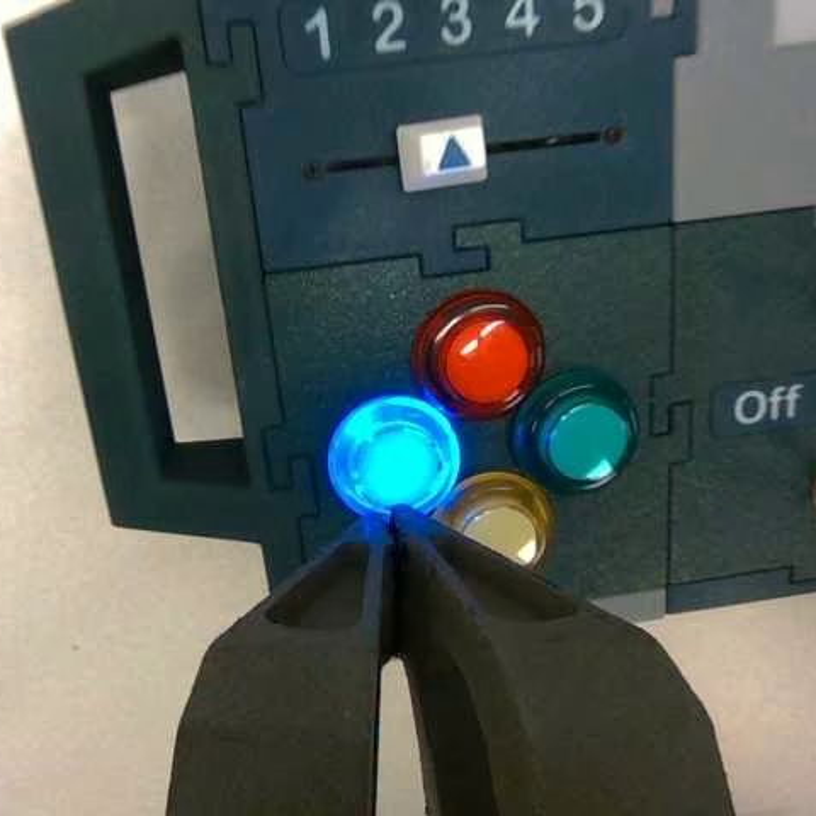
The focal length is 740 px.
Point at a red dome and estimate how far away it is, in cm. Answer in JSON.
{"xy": [480, 356], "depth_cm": 17.1}
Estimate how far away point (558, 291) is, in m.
0.178
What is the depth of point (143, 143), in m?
0.243
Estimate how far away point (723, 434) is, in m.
0.192
